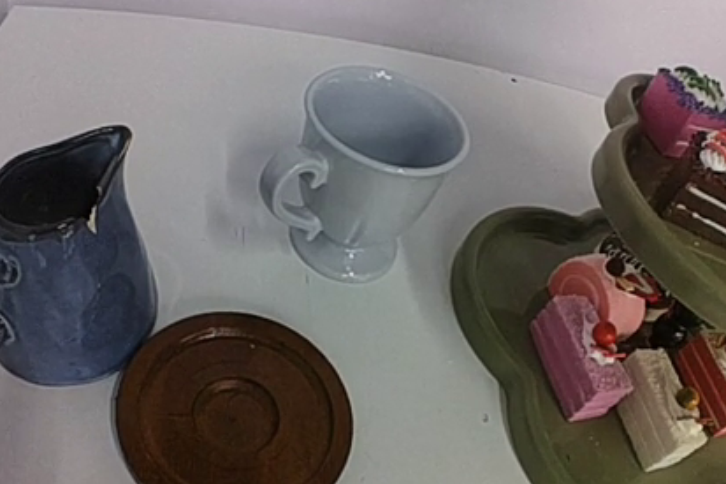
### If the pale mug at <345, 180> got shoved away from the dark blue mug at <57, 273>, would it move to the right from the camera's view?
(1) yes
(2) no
(1) yes

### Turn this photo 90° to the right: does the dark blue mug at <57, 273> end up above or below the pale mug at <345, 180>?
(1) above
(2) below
(1) above

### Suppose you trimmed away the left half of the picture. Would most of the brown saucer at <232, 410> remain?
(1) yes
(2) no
(2) no

